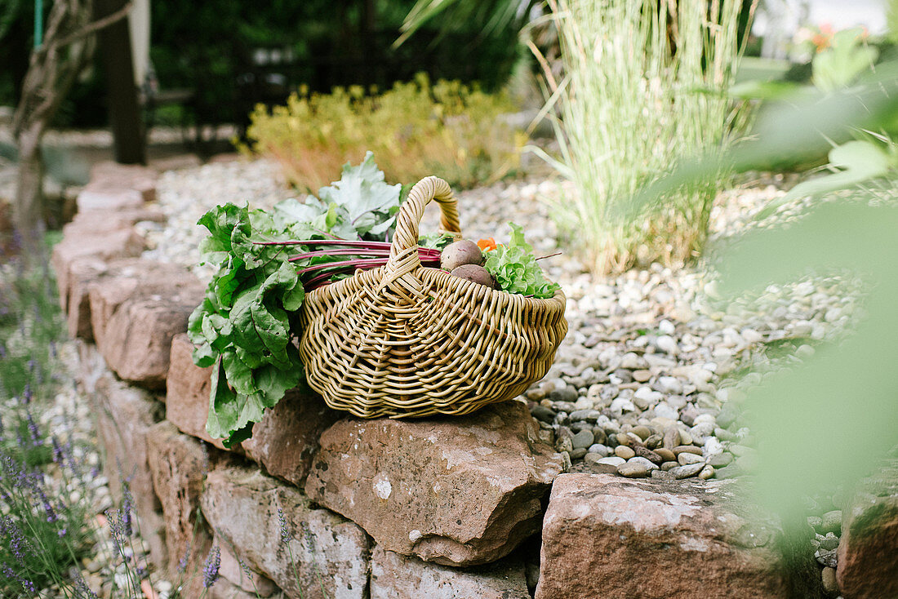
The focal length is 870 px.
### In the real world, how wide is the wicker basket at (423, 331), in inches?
13.3

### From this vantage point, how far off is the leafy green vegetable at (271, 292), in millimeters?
1172

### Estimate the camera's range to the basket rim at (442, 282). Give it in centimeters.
107.7

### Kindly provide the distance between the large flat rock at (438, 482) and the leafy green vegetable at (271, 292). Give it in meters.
0.338

